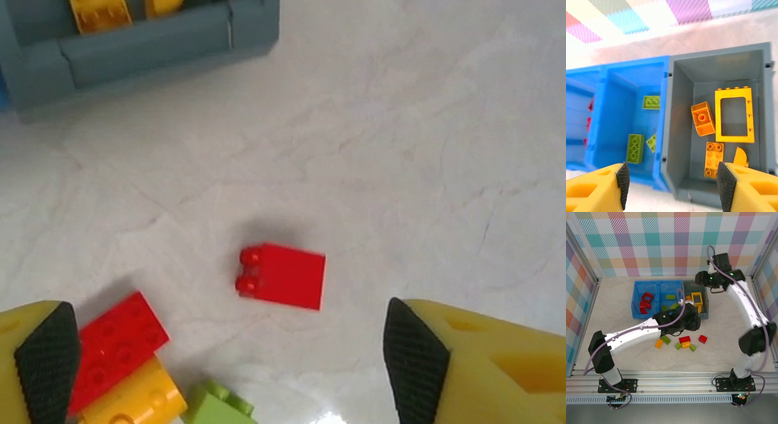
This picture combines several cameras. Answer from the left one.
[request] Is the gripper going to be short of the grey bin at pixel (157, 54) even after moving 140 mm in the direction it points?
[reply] Yep.
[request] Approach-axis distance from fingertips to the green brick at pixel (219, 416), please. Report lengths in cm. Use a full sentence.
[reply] In the pointing direction, the distance still to close between the jaws and the green brick at pixel (219, 416) is 9.4 cm.
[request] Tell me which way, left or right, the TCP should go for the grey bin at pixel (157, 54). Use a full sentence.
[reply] To bring the tool in line with the grey bin at pixel (157, 54), nudge it left.
